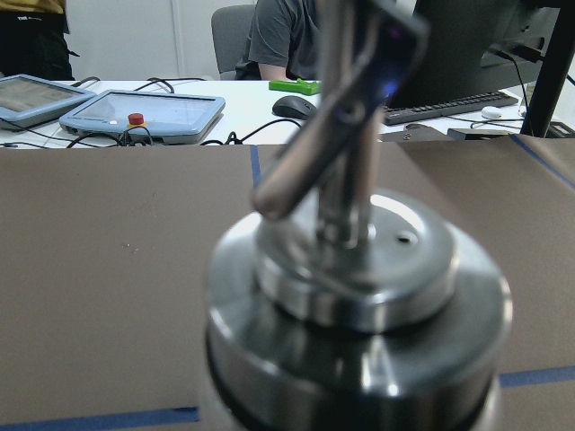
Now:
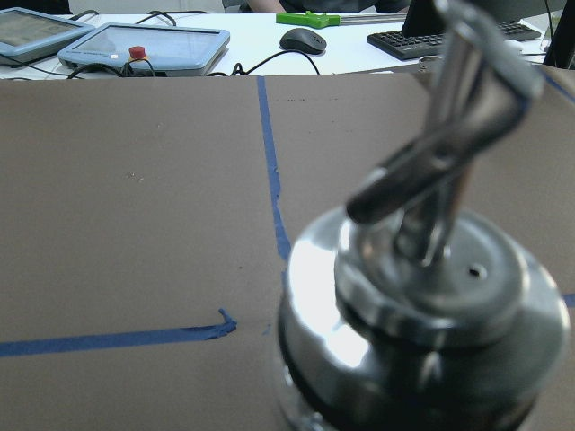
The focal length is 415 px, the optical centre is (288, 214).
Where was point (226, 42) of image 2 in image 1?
[222, 108]
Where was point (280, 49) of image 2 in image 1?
[273, 116]
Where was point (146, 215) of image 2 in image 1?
[140, 287]
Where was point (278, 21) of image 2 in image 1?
[270, 87]
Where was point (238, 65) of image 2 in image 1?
[233, 133]
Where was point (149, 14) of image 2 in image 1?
[148, 81]
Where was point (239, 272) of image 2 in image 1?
hidden
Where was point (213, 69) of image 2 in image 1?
[208, 135]
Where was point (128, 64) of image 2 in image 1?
[127, 131]
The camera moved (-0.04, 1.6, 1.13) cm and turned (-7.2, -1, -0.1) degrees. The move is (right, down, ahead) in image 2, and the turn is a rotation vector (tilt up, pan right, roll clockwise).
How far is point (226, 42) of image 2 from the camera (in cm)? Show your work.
In image 1: (222, 108)
Lens distortion: small
With the camera's turn undone = (222, 108) rotated by (7.2, 1, 0.1) degrees = (227, 51)
Shift in y = 51 − 42 = 9 px, too small to triangulate
Depth ≈ 90.2 cm
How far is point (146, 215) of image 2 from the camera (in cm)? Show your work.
In image 1: (140, 287)
Lens distortion: small
With the camera's turn undone = (140, 287) rotated by (7.2, 1, 0.1) degrees = (150, 234)
Shift in y = 234 − 215 = 19 px
Pixels from centre = 234 − 214 = 20 px
Depth = (focal length × move down − pixels from centre × move ahead) / shift = (415 × 1.6 − 20 × 1.13) / 19 = (664 − 22.6) / 19 = 641.4 / 19 = 33.8 cm
